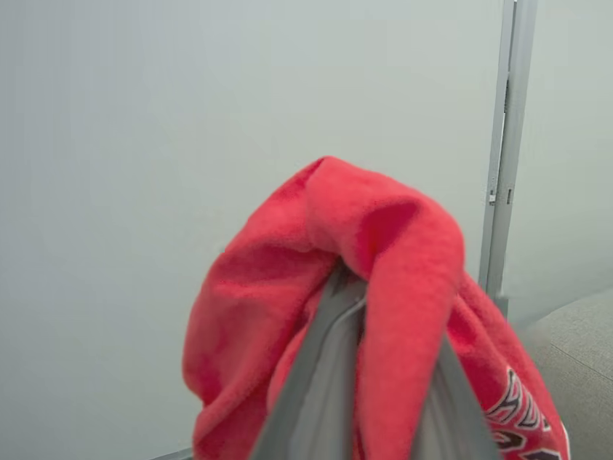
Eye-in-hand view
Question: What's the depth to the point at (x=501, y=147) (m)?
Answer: ~0.712 m.

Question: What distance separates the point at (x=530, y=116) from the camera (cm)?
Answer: ~69.9 cm.

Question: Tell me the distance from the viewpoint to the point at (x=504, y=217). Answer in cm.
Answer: ~76.1 cm.

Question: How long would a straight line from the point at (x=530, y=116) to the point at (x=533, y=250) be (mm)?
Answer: ~333 mm.

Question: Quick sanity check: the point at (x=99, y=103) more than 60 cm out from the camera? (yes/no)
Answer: No.

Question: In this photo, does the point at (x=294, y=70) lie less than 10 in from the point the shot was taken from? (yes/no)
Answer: No.

